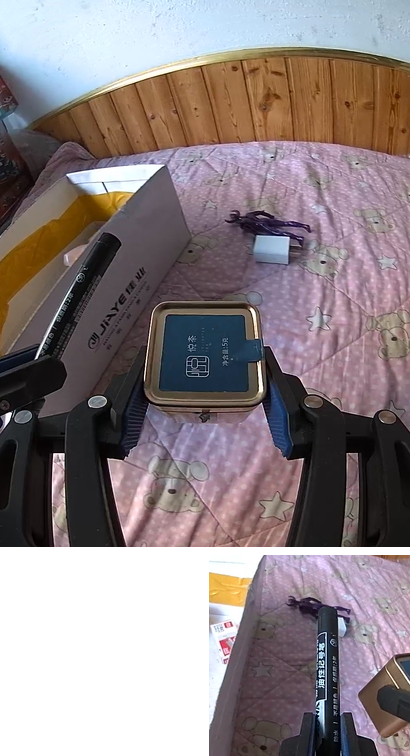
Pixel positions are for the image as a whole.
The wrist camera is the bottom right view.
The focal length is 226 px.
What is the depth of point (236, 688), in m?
0.208
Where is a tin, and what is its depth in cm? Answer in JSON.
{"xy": [378, 712], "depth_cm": 17.1}
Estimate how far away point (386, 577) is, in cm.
57.2
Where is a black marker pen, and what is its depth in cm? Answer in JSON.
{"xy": [326, 667], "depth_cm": 13.2}
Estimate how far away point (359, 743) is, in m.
0.094
